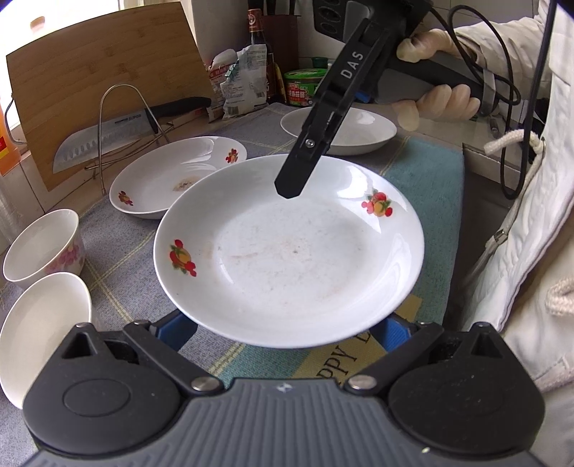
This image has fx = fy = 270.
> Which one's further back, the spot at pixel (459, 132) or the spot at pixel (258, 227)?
the spot at pixel (459, 132)
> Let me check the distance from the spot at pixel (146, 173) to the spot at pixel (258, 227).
about 23.8 centimetres
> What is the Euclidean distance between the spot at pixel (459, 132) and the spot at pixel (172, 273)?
about 61.0 centimetres
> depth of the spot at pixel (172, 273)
about 14.4 centimetres
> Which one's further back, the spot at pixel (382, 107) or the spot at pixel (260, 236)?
the spot at pixel (382, 107)
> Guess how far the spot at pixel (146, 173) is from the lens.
about 33.4 centimetres
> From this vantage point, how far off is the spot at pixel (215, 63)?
about 49.0 centimetres
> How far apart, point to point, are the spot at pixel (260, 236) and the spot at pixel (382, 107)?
about 55.0 centimetres
